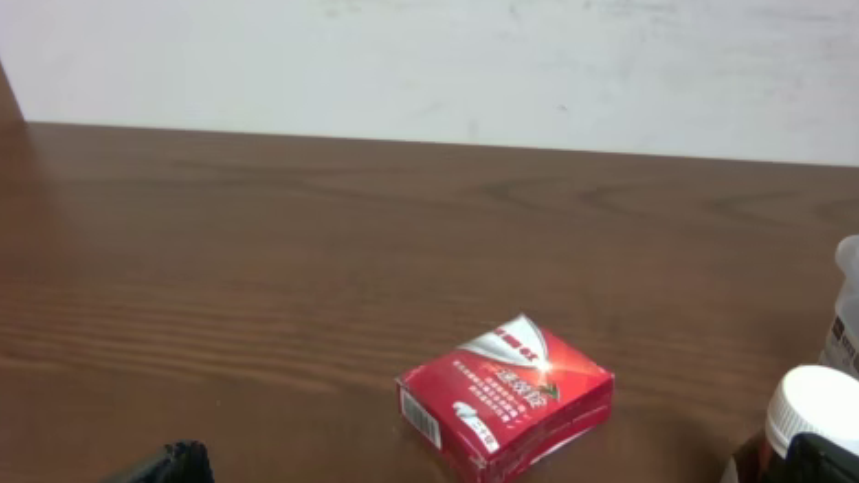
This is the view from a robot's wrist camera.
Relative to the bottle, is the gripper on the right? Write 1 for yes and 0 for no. 0
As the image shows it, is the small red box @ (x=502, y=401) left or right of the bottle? Left
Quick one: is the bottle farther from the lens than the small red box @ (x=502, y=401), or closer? Closer
